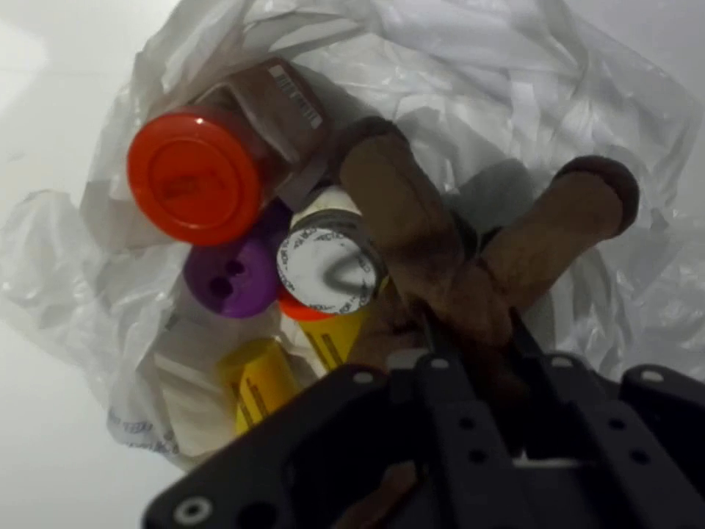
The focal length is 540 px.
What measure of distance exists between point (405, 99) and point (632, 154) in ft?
0.34

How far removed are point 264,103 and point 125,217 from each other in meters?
0.08

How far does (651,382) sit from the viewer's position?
0.12 metres

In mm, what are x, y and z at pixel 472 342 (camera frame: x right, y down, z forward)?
(33, 21, 145)

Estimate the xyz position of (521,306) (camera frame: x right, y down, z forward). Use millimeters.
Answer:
(50, 13, 158)

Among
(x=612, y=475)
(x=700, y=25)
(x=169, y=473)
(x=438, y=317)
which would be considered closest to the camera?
(x=612, y=475)

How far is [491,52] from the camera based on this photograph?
22.8 cm

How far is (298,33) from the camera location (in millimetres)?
230

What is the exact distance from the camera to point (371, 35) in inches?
9.08

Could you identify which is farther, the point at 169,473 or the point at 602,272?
the point at 169,473

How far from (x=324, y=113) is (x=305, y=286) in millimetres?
78

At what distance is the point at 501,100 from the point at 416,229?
10.9 cm

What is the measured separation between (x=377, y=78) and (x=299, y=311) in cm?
11.3

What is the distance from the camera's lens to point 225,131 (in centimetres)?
17.1

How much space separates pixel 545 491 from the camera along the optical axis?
0.09m

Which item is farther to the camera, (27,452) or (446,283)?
(27,452)

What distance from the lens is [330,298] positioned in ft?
0.71

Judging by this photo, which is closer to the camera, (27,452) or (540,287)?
(540,287)

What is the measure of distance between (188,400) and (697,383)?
0.797 feet

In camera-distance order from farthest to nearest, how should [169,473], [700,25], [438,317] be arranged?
[169,473]
[700,25]
[438,317]

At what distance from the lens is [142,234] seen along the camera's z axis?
0.786 feet

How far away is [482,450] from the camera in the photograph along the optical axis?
9.0 cm

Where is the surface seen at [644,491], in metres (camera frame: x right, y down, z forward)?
(0.043, 0.033, 0.077)
